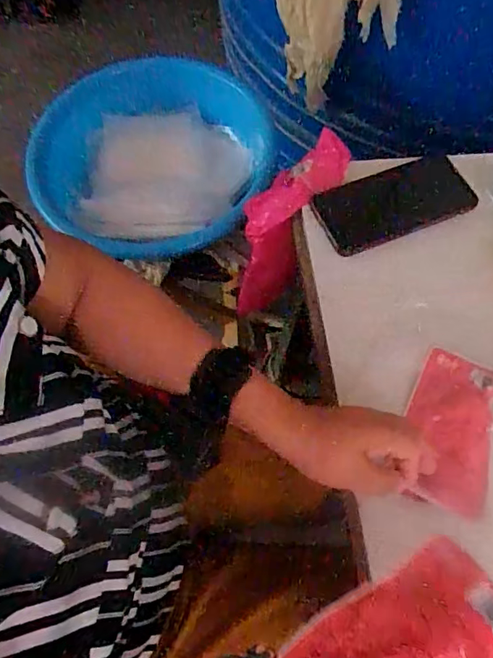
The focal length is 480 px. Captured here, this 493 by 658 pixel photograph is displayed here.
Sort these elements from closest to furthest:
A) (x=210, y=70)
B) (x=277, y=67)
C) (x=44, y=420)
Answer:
1. (x=44, y=420)
2. (x=210, y=70)
3. (x=277, y=67)

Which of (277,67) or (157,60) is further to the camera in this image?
(277,67)

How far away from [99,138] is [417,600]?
2.347 ft

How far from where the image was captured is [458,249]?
0.48m

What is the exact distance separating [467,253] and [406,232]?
0.06 m

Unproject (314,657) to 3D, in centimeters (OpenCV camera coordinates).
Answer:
(4.1, 20.0, 29.5)

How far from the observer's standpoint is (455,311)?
0.46m

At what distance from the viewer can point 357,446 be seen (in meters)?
0.34

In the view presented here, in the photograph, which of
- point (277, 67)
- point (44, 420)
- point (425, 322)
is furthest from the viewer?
point (277, 67)

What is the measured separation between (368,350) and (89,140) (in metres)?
0.55

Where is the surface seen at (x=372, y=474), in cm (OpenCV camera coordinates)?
(9.0, 10.3, 34.3)

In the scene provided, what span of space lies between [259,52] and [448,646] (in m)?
0.84

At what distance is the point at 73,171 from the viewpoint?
71.5 centimetres

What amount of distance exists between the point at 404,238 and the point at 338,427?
231mm

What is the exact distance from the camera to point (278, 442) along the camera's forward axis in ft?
1.16

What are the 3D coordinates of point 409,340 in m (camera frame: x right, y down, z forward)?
(0.151, 0.011, 0.446)

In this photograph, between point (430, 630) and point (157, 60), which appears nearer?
point (430, 630)

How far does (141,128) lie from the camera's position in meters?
0.75

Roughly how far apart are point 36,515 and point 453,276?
409 mm

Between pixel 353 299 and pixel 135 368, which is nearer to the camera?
pixel 135 368

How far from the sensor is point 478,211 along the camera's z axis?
499mm

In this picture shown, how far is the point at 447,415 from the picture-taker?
0.41 metres

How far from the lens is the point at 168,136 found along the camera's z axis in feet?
2.47
